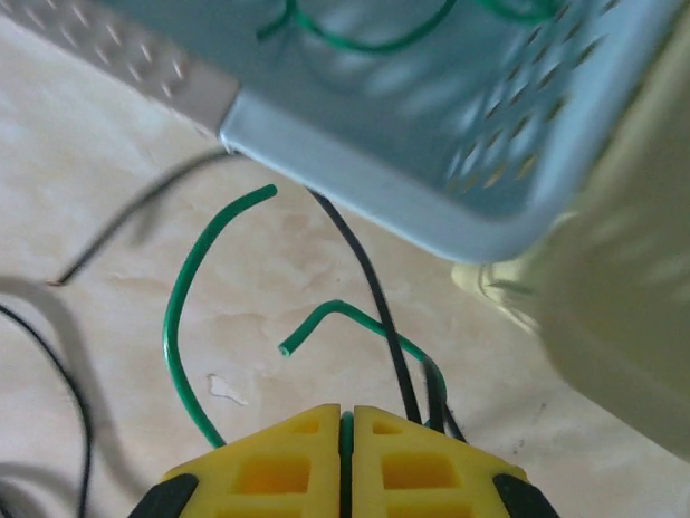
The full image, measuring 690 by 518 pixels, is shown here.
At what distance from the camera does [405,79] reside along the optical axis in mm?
163

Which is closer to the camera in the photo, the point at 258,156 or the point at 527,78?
the point at 258,156

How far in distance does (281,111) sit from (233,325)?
0.101 metres

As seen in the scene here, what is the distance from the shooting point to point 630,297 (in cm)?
17.4

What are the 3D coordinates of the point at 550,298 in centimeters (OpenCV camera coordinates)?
(4.0, 0.8, 8.6)

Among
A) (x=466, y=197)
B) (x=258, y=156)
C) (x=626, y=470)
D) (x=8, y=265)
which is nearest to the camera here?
(x=258, y=156)

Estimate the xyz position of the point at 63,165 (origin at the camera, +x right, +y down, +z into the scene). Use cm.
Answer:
(-10.1, -3.3, 15.5)

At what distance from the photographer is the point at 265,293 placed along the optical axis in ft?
0.534

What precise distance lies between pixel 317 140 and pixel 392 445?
0.181 ft

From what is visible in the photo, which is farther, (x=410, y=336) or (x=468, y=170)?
(x=410, y=336)

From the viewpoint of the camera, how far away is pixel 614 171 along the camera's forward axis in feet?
0.284

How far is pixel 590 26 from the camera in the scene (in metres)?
0.107

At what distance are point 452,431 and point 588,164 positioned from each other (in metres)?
0.120

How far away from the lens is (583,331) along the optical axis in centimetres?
8.7

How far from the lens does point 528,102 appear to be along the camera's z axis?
0.119 m

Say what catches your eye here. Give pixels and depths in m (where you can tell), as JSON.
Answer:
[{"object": "blue basket", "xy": [352, 157], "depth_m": 0.082}, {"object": "loose green cable", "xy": [172, 314]}]

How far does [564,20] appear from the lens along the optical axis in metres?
0.126

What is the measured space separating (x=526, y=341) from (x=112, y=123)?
0.176 m
